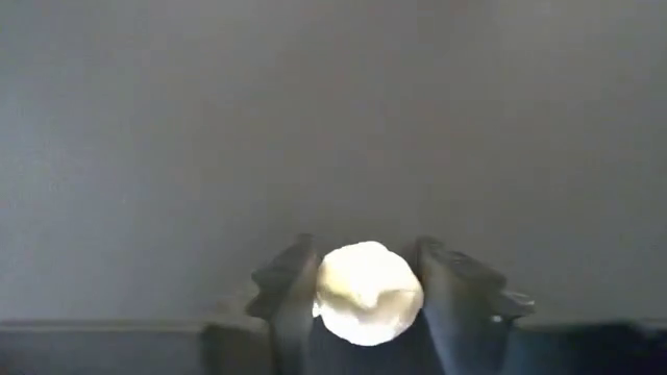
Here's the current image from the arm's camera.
Along the viewing direction, how far away is point 67,217? Round it.
Answer:
About 12 cm.
I want to know how far point 268,88 is from point 296,286. Round it.
Answer:
9 cm or so.
Can you tell if point 326,210 is more than 5.3 cm away from the camera? Return a boolean.
Answer:
true
For this image, determine the depth of point 482,120. Round it.
Answer:
13 cm.
